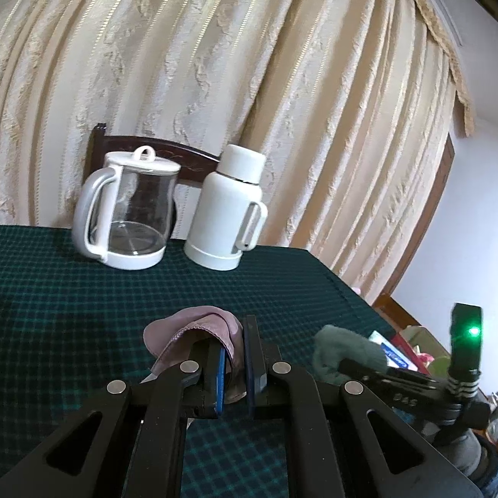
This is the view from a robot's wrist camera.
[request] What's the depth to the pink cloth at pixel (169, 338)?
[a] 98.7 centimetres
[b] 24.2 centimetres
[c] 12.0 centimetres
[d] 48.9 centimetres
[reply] c
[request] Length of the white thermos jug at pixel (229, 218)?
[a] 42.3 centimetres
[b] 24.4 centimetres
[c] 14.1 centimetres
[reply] b
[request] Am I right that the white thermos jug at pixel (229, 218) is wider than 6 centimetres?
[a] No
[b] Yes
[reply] b
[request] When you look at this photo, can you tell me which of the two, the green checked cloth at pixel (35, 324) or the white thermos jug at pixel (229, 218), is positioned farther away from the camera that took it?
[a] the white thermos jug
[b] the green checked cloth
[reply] a
